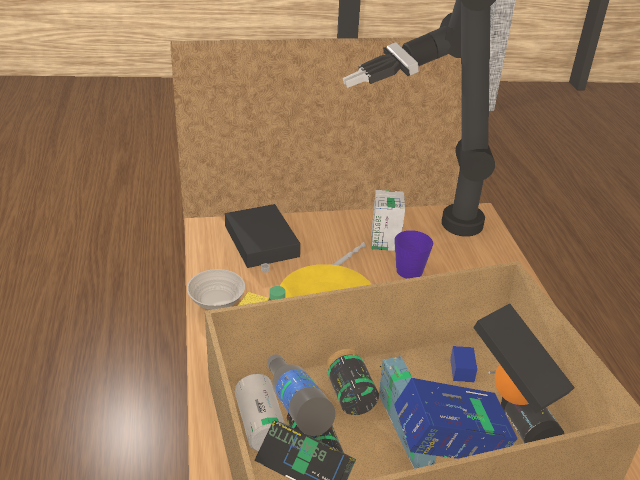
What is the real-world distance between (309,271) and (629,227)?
198.3 cm

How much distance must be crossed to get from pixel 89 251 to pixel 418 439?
2.002m

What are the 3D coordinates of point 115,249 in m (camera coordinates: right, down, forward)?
(-0.777, 0.036, 2.809)

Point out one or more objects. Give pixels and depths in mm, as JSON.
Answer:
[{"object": "box", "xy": [523, 358], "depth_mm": 1186}]

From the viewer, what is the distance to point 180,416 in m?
2.166

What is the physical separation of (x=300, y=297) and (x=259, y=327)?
0.296 ft

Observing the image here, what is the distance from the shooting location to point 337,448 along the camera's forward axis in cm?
112.7

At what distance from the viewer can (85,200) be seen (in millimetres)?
3073

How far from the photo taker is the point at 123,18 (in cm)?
390.8

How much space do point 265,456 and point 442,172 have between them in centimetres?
123.0

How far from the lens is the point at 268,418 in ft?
3.940

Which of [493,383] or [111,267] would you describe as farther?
[111,267]

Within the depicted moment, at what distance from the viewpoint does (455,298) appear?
1406 mm

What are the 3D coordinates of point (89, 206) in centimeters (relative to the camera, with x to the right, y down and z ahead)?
(-94.7, -13.8, 303.8)

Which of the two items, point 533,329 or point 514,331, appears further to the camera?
point 533,329

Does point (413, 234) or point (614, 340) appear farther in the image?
point (614, 340)

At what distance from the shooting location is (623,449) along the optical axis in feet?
3.705

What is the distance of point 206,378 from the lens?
4.459 feet
